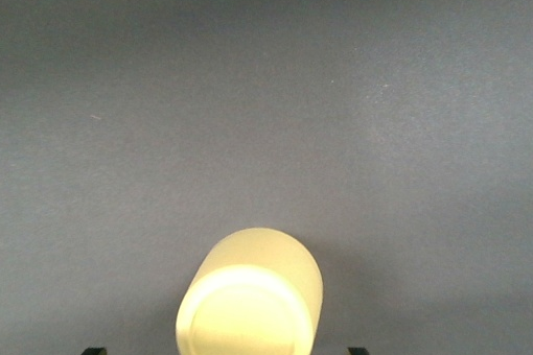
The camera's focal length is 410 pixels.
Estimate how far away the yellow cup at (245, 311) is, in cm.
17.1
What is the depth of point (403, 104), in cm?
23.4
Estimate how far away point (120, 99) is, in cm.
24.6
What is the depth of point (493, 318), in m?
0.236
